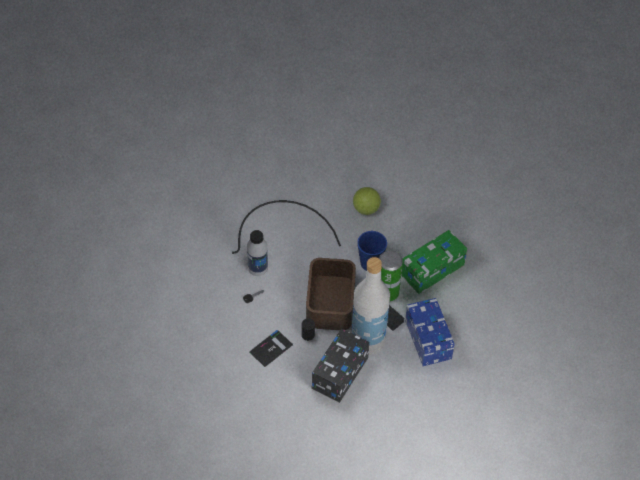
the bottle at x=371, y=307 z distance from camera (meters) ... 2.86
the box at x=340, y=365 z distance from camera (meters) ... 2.91
point x=578, y=64 z distance from camera (meters) ... 3.53
point x=45, y=27 z distance from camera (meters) ... 3.58
point x=382, y=245 z distance from camera (meters) ... 3.12
point x=474, y=211 z distance from camera (meters) ... 3.25
distance between the box at x=340, y=365 and the bottle at x=371, y=307 (meters) ... 0.15
distance camera to point x=111, y=89 (meters) ... 3.46
